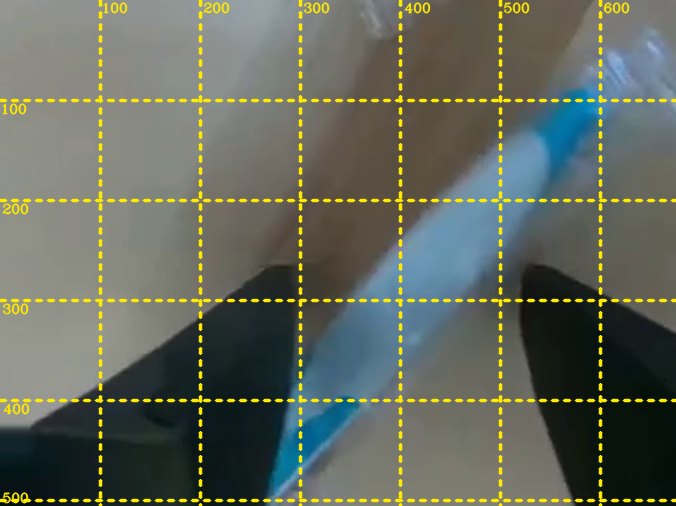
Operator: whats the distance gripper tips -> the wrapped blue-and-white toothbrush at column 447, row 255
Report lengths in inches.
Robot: 0.4 inches
